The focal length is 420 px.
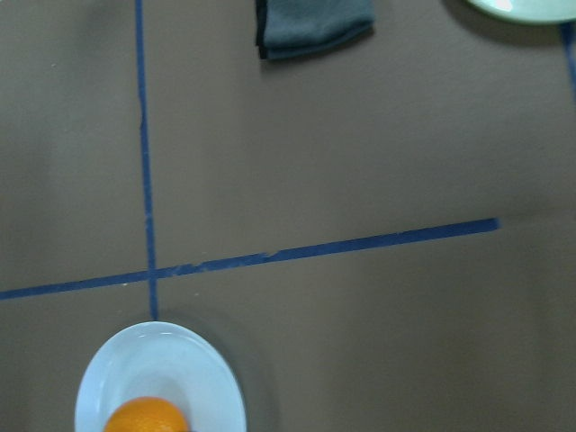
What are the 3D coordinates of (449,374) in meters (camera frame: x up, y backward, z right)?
(-0.124, -0.322, 0.124)

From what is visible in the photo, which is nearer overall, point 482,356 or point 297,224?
point 482,356

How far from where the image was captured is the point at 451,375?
322mm

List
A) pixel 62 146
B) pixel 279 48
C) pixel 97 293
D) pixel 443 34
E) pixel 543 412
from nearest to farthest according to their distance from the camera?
pixel 543 412 → pixel 443 34 → pixel 279 48 → pixel 97 293 → pixel 62 146

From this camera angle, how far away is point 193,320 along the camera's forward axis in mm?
402

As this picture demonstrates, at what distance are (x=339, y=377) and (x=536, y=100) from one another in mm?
274

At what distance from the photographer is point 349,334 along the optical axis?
35.1 centimetres

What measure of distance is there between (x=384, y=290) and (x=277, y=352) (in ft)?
0.361

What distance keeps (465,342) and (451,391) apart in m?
0.040

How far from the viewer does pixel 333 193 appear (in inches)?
14.66

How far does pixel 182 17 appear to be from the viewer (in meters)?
0.455

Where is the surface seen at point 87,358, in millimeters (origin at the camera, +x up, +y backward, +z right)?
(-153, -440, -213)

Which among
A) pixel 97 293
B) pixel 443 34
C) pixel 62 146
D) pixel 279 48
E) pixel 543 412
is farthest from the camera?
pixel 62 146

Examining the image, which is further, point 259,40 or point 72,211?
point 72,211

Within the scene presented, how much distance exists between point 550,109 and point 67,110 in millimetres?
500

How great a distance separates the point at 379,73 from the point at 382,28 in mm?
43

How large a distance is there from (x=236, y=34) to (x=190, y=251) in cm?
22.7

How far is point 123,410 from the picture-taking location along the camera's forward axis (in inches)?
14.30

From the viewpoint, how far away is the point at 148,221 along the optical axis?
436mm

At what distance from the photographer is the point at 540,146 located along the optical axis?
1.053ft

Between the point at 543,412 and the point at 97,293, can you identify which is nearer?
the point at 543,412

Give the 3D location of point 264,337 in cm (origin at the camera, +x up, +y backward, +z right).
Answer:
(-11.1, -37.6, -2.3)

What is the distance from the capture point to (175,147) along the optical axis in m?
0.437
